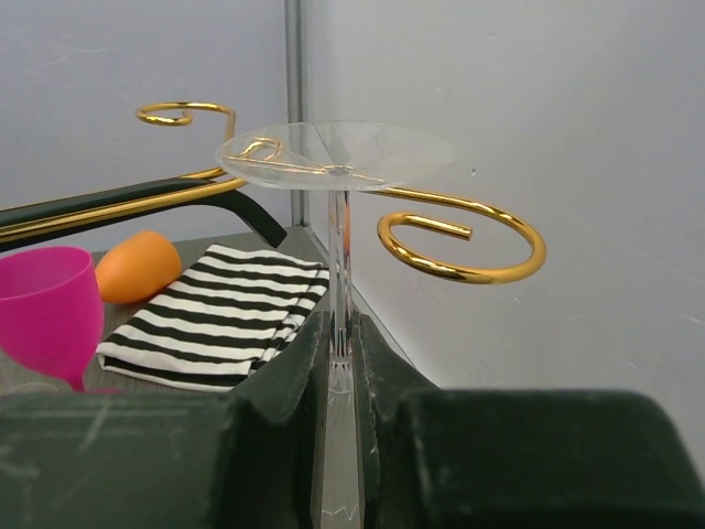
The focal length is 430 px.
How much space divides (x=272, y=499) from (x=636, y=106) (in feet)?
0.85

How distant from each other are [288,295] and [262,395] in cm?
51.9

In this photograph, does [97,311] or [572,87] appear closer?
[572,87]

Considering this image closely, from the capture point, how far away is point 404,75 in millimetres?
430

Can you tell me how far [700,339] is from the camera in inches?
8.29

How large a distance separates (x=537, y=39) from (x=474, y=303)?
208mm

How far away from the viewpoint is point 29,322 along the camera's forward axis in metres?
0.31

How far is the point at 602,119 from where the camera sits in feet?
0.79

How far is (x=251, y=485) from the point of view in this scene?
0.144ft

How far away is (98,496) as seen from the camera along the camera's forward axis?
0.03 meters

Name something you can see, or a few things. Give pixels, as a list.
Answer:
- wine glass rack [462,233]

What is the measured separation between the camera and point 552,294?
0.966 feet

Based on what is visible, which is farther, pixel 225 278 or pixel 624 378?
pixel 225 278

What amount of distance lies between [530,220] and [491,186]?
1.85 inches

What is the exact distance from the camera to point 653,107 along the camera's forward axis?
21.5cm

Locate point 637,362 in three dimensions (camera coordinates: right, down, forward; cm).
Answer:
(16.5, 5.2, 24.3)

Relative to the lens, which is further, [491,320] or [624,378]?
[491,320]

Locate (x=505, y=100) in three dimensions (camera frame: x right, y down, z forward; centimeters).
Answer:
(11.4, -12.1, 30.9)
